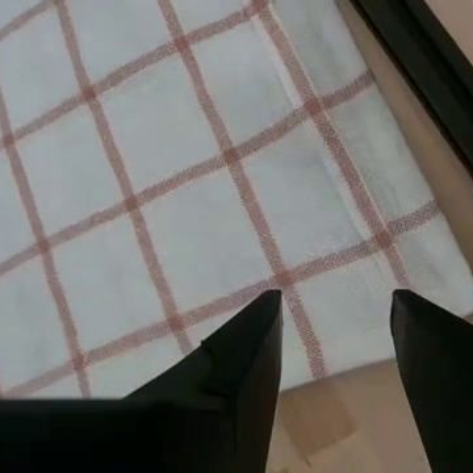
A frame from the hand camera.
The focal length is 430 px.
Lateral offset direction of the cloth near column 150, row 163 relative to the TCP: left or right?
left
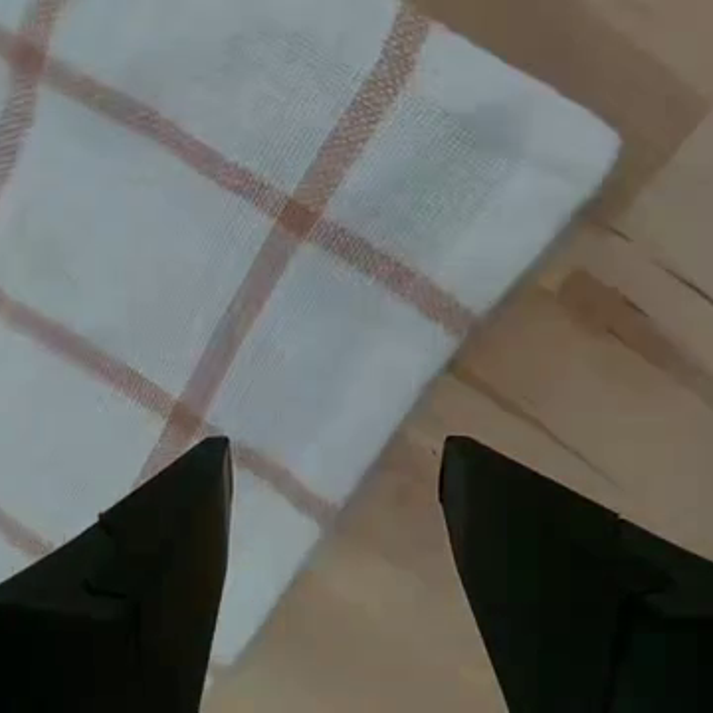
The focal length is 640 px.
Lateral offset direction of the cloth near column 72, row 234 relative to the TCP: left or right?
left
